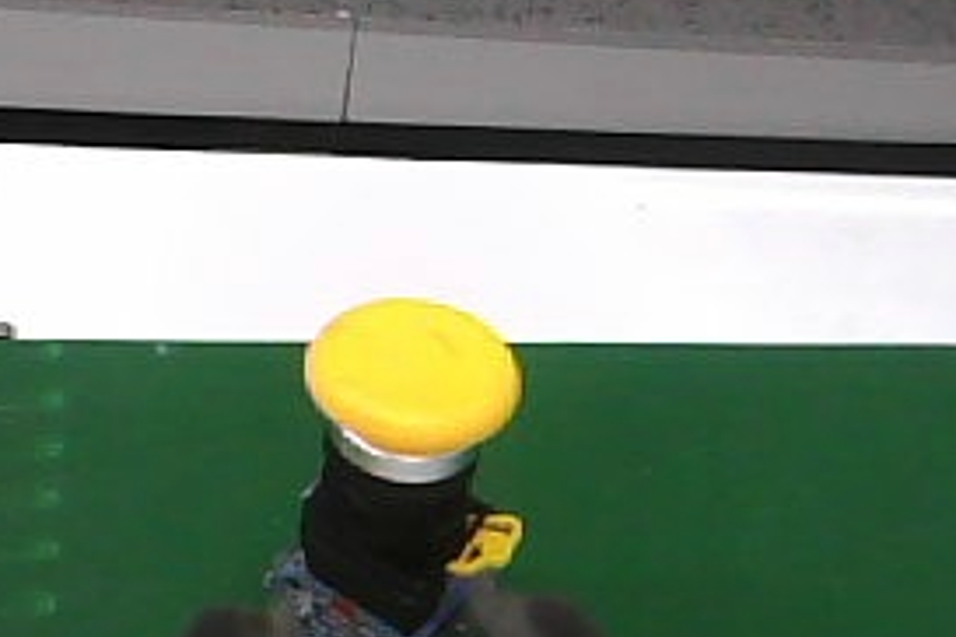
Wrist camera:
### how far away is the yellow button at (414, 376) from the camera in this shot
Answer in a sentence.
The depth of the yellow button at (414, 376) is 30 centimeters.

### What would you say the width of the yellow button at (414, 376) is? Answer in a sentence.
The yellow button at (414, 376) is roughly 4 centimeters across.

